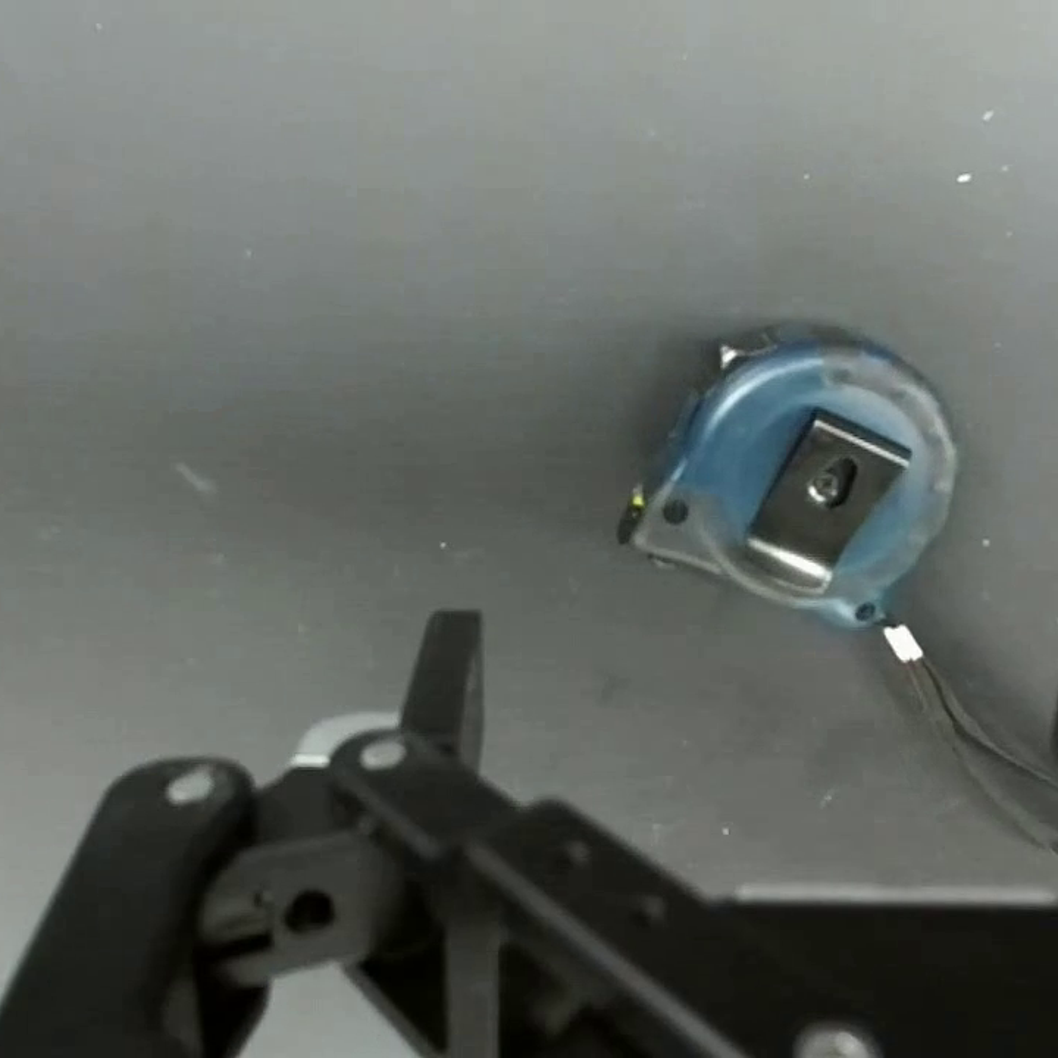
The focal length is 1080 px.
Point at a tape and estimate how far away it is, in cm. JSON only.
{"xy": [753, 443], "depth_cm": 22.4}
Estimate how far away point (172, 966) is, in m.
0.084
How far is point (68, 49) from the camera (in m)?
0.236
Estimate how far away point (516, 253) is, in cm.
24.5
